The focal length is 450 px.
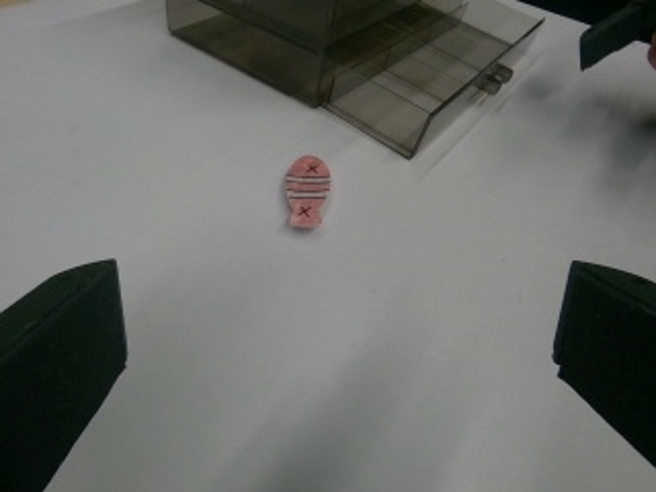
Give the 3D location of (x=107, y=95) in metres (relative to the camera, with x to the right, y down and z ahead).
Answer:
(-0.130, -0.089, 0.253)

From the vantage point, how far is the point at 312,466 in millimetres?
145

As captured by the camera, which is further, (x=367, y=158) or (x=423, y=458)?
(x=367, y=158)

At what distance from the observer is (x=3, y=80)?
244 mm

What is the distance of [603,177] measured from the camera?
290 mm

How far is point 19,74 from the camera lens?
25.0 cm

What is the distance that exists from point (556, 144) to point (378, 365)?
220mm

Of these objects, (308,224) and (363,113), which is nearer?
(308,224)

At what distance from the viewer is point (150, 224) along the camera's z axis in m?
0.197

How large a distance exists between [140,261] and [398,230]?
0.122 m

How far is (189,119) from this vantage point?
25.2cm

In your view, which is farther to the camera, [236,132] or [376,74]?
[376,74]

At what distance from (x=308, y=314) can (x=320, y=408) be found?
0.039m

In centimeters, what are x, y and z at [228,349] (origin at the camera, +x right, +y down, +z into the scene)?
(-3.8, 3.9, 16.5)

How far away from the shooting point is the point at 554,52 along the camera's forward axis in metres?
0.410

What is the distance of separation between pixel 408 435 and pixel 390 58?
273 millimetres

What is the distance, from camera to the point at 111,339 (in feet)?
0.263

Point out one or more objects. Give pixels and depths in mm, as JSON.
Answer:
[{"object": "fish", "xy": [306, 191], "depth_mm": 221}, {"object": "box", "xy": [347, 52], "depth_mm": 273}]
